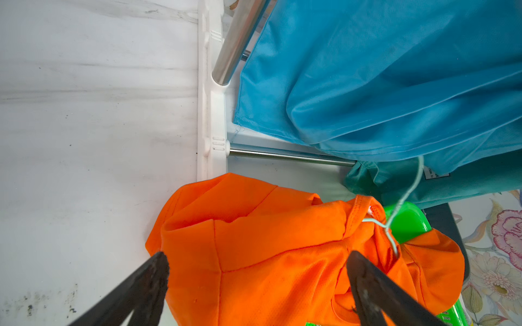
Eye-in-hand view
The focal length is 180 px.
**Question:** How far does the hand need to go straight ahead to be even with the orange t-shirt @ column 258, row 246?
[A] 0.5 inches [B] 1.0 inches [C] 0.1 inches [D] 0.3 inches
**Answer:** B

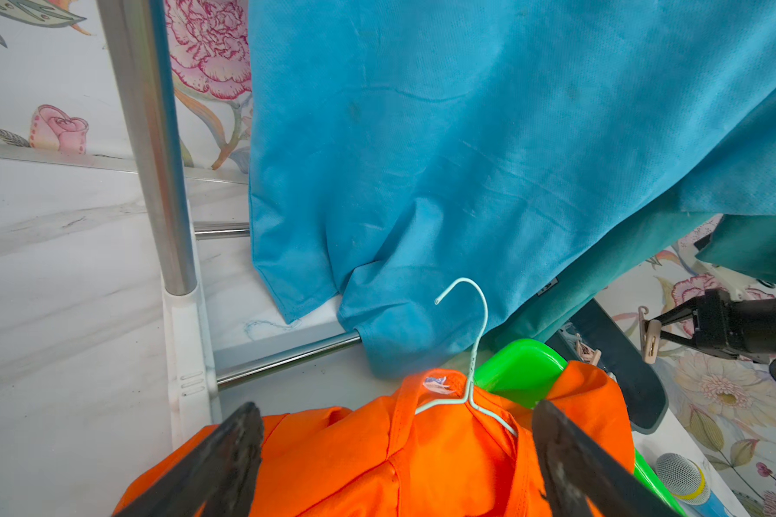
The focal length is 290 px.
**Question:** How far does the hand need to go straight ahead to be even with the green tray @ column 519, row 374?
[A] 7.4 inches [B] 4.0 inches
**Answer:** A

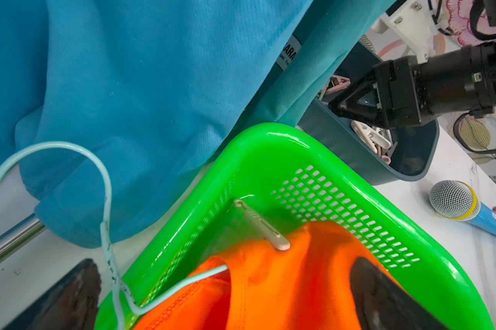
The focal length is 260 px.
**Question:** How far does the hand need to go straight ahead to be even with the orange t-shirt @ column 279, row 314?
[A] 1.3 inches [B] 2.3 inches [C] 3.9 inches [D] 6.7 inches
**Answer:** B

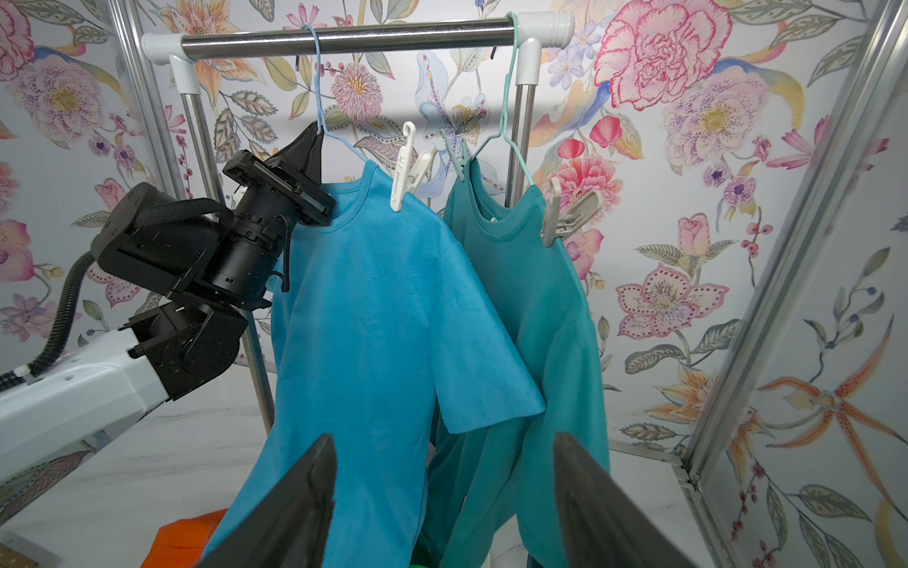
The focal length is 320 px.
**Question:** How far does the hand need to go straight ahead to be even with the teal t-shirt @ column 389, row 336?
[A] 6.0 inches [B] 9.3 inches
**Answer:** B

